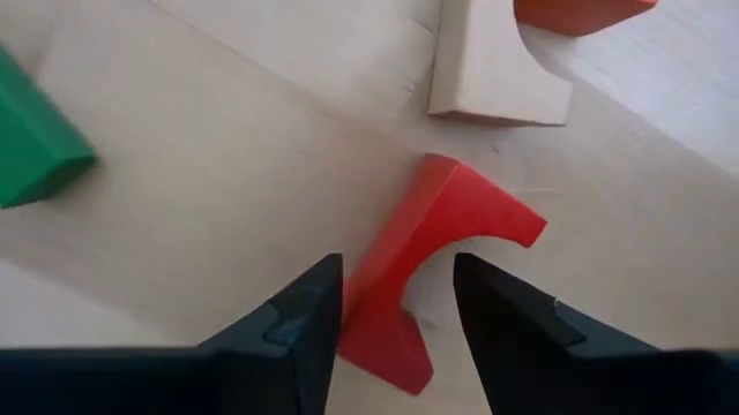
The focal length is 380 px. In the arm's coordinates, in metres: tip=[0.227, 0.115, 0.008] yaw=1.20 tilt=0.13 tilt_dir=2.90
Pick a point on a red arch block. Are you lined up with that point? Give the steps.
Red arch block: at (455, 208)
Spot straight below the gripper: (404, 270)
Error right in the image ≈ 0.012 m
Error up in the image ≈ 0.022 m
Image right, in the arm's axes = (cos(yaw), sin(yaw)) = (cos(1.20), sin(1.20)) = (0.362, 0.932)
Image up, in the arm's axes = (-sin(yaw), cos(yaw)) = (-0.932, 0.362)
Move = error right * image right + error up * image up = 0.012 * (0.362, 0.932) + 0.022 * (-0.932, 0.362) = (-0.016, 0.019) m
Goal = tip + move = (0.227, 0.115) + (-0.016, 0.019) = (0.211, 0.134) m
Distance to move = sqrt((-0.016)^2 + 0.019^2) = 0.025 m
Lined up (within 0.02 m)? 0.025 >= 0.02, so no
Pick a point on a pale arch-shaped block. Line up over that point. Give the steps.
Pale arch-shaped block: at (493, 87)
Spot straight below the gripper: (404, 270)
Error right in the image ≈ 0.020 m
Error up in the image ≈ 0.051 m
Image right, in the arm's axes = (cos(yaw), sin(yaw)) = (cos(1.20), sin(1.20)) = (0.362, 0.932)
Image up, in the arm's axes = (-sin(yaw), cos(yaw)) = (-0.932, 0.362)
Move = error right * image right + error up * image up = 0.020 * (0.362, 0.932) + 0.051 * (-0.932, 0.362) = (-0.040, 0.037) m
Goal = tip + move = (0.227, 0.115) + (-0.040, 0.037) = (0.187, 0.152) m
Distance to move = sqrt((-0.040)^2 + 0.037^2) = 0.054 m
Lined up already (within 0.02 m)? 0.054 >= 0.02, so no
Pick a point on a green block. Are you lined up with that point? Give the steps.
Green block: at (47, 156)
Spot straight below the gripper: (404, 270)
Error right in the image ≈ -0.098 m
Error up in the image ≈ 0.033 m
Image right, in the arm's axes = (cos(yaw), sin(yaw)) = (cos(1.20), sin(1.20)) = (0.362, 0.932)
Image up, in the arm's axes = (-sin(yaw), cos(yaw)) = (-0.932, 0.362)
Move = error right * image right + error up * image up = -0.098 * (0.362, 0.932) + 0.033 * (-0.932, 0.362) = (-0.066, -0.079) m
Goal = tip + move = (0.227, 0.115) + (-0.066, -0.079) = (0.161, 0.036) m
Distance to move = sqrt((-0.066)^2 + (-0.079)^2) = 0.103 m
Lined up (within 0.02 m)? 0.103 >= 0.02, so no
